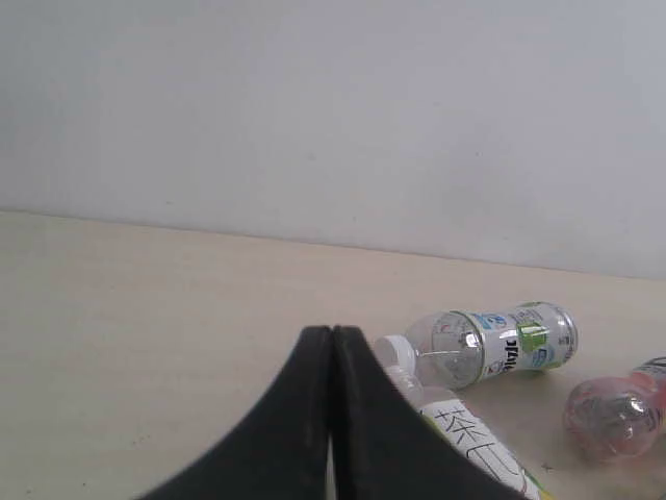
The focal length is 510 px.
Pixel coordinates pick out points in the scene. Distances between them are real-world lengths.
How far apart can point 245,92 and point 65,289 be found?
0.928 feet

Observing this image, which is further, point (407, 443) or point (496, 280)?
point (496, 280)

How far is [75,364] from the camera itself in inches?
16.25

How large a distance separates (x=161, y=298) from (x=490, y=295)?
1.376ft

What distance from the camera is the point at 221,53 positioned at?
568 mm

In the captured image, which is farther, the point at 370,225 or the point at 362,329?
the point at 370,225

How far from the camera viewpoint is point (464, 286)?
69.3 cm

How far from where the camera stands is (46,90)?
0.55 meters

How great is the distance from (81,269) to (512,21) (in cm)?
56.0

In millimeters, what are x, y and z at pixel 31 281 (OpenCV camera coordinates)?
(-289, 53, 500)

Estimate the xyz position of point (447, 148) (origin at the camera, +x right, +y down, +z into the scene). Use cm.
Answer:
(15.5, -10.4, 68.0)

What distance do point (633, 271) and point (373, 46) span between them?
0.60m

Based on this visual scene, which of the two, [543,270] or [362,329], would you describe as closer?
[362,329]

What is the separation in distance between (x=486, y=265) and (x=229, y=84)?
0.46 metres

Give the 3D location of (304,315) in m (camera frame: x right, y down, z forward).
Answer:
(-0.028, 0.094, 0.546)

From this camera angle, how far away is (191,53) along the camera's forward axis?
1.844 feet

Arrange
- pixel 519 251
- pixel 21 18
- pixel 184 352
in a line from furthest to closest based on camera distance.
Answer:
pixel 519 251 > pixel 21 18 > pixel 184 352

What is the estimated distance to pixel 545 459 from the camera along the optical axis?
42.7 cm

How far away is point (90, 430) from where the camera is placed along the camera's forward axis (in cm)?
35.8

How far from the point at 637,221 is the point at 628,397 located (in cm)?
47.2

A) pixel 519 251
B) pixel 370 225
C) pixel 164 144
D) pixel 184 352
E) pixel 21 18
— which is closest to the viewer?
pixel 184 352

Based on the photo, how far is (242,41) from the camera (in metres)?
0.56

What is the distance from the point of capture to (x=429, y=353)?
503 millimetres
